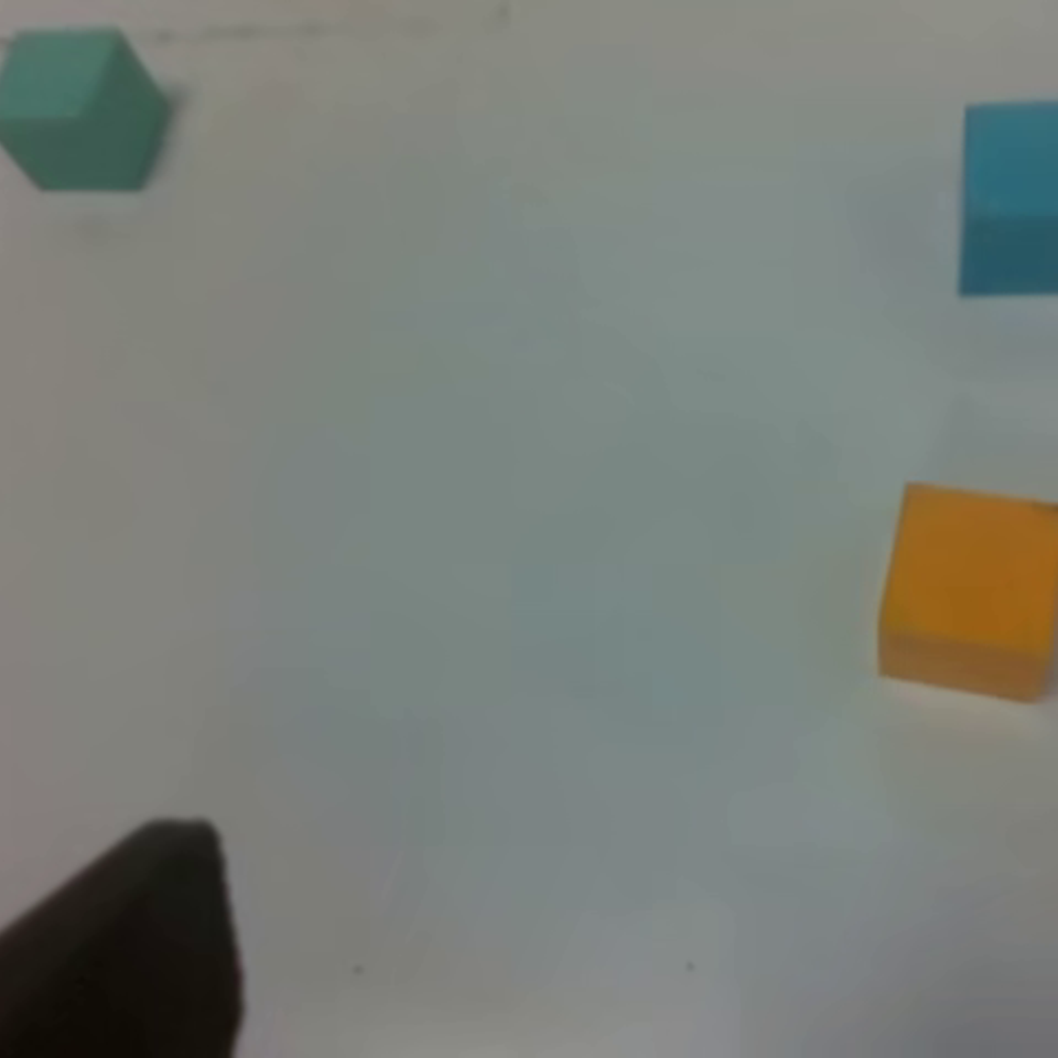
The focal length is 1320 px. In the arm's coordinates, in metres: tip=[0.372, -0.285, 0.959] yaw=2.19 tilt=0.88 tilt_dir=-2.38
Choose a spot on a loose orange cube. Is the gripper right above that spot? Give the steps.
Loose orange cube: at (973, 587)
Where the gripper would land: below the picture
Offset right in the picture ≈ 0.045 m
Offset up in the picture ≈ 0.108 m
Picture right, in the arm's axes = (cos(yaw), sin(yaw)) = (cos(2.19), sin(2.19)) = (-0.580, 0.814)
Picture up, in the arm's axes = (-sin(yaw), cos(yaw)) = (-0.814, -0.580)
Move = offset right × picture right + offset up × picture up = 0.045 × (-0.580, 0.814) + 0.108 × (-0.814, -0.580) = (-0.114, -0.026) m
Goal = tip + move = (0.372, -0.285) + (-0.114, -0.026) = (0.258, -0.311) m
Distance to move = √((-0.114)² + (-0.026)²) = 0.117 m
Lined up (within 0.02 m)? 0.117 ≥ 0.02, so no
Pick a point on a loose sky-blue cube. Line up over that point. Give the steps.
Loose sky-blue cube: at (1039, 192)
Where the gripper would land: below the picture
Offset right in the picture ≈ 0.075 m
Offset up in the picture ≈ 0.222 m
Picture right, in the arm's axes = (cos(yaw), sin(yaw)) = (cos(2.19), sin(2.19)) = (-0.580, 0.814)
Picture up, in the arm's axes = (-sin(yaw), cos(yaw)) = (-0.814, -0.580)
Move = offset right × picture right + offset up × picture up = 0.075 × (-0.580, 0.814) + 0.222 × (-0.814, -0.580) = (-0.224, -0.068) m
Goal = tip + move = (0.372, -0.285) + (-0.224, -0.068) = (0.148, -0.353) m
Distance to move = √((-0.224)² + (-0.068)²) = 0.234 m
Lined up already (within 0.02 m)? 0.234 ≥ 0.02, so no
